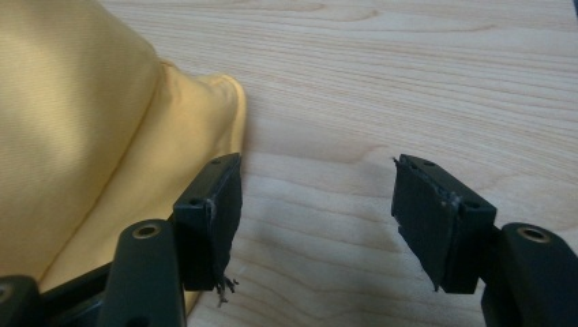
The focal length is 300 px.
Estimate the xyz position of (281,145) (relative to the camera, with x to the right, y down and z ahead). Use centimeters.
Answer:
(-0.3, -0.8, 13.8)

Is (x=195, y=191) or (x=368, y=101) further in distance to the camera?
(x=368, y=101)

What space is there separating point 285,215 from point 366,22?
130 mm

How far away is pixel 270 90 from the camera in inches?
6.11

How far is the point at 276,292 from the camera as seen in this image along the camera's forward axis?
0.106 meters

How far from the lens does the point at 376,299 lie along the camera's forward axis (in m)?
0.103

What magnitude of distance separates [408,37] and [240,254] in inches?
5.83

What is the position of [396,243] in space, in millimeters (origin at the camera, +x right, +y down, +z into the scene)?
(41, 30, 112)

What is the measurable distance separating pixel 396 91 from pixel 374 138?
3.1 centimetres

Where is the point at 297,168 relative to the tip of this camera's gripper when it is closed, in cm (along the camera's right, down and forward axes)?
(-0.5, -0.4, 1.9)

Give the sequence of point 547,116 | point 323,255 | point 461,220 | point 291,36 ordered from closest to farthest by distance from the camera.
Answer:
point 461,220 → point 323,255 → point 547,116 → point 291,36

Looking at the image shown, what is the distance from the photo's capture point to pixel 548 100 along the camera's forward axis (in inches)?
5.54

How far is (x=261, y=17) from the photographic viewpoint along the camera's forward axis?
0.613 ft

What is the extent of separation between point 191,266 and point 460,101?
5.52 inches

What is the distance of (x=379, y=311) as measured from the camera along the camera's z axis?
101 mm

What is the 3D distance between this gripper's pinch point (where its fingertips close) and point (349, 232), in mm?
25

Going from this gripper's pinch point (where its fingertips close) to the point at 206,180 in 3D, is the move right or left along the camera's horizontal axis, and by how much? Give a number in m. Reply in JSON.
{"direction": "left", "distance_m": 0.031}

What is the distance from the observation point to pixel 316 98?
0.150 meters

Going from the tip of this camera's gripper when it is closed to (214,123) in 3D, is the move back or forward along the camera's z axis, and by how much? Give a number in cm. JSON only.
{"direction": "forward", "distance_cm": 2.2}

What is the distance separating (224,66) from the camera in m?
0.167

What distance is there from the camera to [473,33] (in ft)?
0.547

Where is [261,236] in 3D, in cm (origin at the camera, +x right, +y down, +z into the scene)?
(-1.1, 2.9, 11.6)

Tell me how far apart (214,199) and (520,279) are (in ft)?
0.208

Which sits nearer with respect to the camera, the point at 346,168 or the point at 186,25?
the point at 346,168

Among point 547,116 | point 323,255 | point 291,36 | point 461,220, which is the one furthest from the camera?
point 291,36

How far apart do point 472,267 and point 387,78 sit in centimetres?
11.0

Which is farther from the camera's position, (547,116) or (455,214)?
(547,116)
